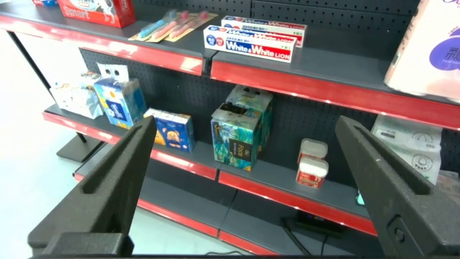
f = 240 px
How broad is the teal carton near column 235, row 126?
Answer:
Approx. 0.141 m.
